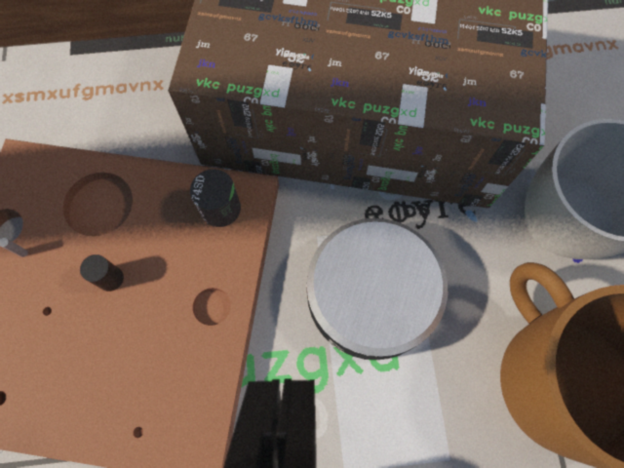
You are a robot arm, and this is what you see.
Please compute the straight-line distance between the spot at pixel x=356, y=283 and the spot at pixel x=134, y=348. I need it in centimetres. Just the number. 14.0
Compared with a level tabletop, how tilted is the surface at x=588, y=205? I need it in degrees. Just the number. 0
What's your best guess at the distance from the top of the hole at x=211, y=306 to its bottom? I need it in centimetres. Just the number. 0.7
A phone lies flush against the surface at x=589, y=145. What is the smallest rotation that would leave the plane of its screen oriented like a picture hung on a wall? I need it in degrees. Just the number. 4
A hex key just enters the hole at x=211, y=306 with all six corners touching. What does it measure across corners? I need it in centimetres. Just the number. 2.4
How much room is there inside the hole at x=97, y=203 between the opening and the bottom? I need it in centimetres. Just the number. 1.0
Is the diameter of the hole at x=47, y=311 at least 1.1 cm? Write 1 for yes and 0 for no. 0
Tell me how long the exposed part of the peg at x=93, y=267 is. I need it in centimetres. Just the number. 2.6
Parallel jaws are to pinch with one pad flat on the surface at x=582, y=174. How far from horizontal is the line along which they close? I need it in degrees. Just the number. 17
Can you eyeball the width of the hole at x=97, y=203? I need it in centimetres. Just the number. 4.6
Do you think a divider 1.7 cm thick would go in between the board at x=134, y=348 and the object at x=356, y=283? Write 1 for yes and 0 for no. 1
